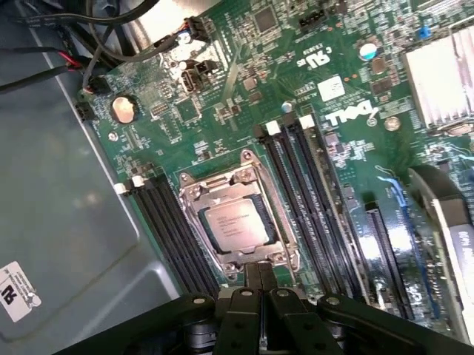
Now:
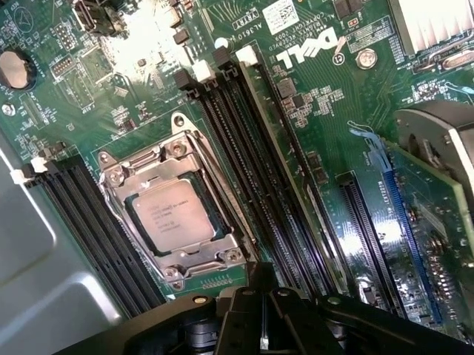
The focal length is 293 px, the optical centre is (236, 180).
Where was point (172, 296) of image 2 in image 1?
[225, 286]
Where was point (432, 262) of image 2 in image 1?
[429, 273]
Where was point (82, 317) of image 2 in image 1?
[156, 297]
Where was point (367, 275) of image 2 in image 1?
[383, 279]
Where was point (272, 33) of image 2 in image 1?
[324, 100]
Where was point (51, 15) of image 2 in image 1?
[156, 73]
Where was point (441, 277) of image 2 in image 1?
[434, 284]
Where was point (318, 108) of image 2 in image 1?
[354, 154]
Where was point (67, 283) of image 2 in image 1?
[145, 271]
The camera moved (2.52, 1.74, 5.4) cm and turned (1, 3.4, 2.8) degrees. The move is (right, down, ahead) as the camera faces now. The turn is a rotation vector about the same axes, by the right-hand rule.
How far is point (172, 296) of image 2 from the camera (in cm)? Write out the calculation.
In image 1: (225, 286)
Lens distortion: small
Without the rotation = (225, 286) rotated by (-1, -3.4, -2.8) degrees = (213, 293)
Parallax in x = 213 - 172 = 41 px
Pixels from centre = 213 - 236 = -23 px
Depth = (focal length * move right - pixels from centre * move ahead) / parallax = (293 * 2.52 - (-23) * 5.4) / 41 = (738.36 - (-124.2)) / 41 = 862.56 / 41 = 21.0 cm
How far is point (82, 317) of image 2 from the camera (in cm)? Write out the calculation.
In image 1: (156, 297)
Lens distortion: small
Without the rotation = (156, 297) rotated by (-1, -3.4, -2.8) degrees = (142, 309)
Parallax in x = 142 - 82 = 60 px
Pixels from centre = 142 - 236 = -94 px
Depth = (focal length * move right - pixels from centre * move ahead) / parallax = (293 * 2.52 - (-94) * 5.4) / 60 = (738.36 - (-507.6)) / 60 = 1245.96 / 60 = 20.8 cm
